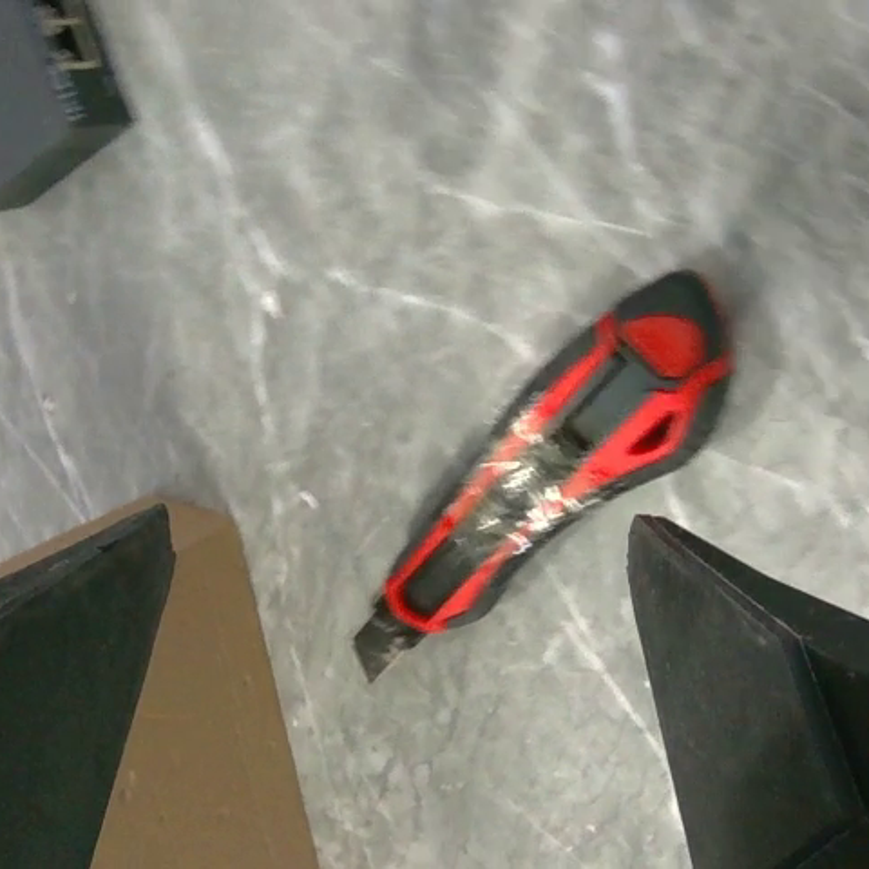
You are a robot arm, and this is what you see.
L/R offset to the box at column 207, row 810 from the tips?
Left 3.6 inches.
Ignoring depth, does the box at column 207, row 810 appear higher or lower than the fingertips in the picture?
Lower.
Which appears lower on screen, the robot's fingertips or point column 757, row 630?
Point column 757, row 630.
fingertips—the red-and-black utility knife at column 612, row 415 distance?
2.5 inches.
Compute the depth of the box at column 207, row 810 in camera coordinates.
13.2 inches.
